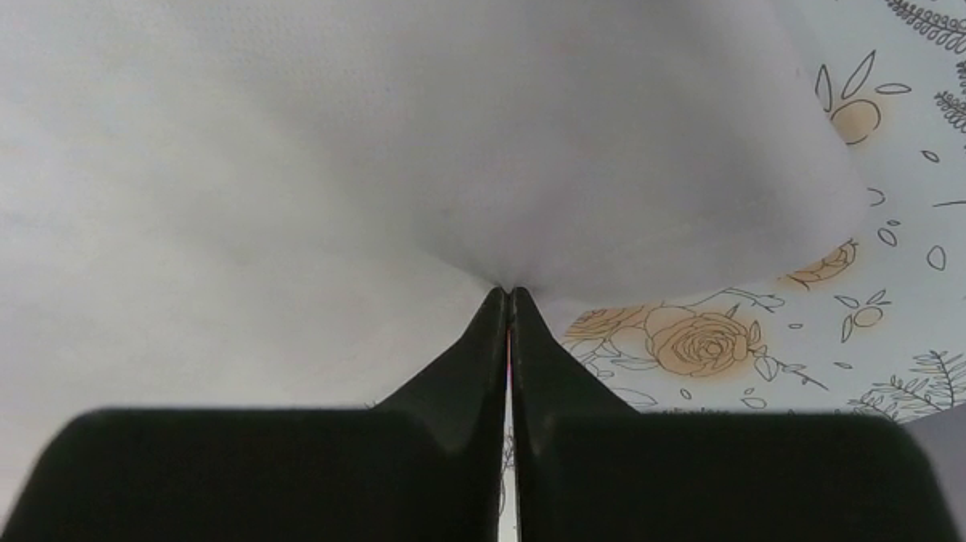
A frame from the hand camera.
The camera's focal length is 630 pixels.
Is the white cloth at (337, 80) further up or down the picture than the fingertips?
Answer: up
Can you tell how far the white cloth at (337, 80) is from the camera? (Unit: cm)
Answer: 12.8 centimeters
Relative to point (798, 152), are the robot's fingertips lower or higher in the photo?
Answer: lower
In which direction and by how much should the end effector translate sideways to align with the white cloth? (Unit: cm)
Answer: left 3.4 centimeters
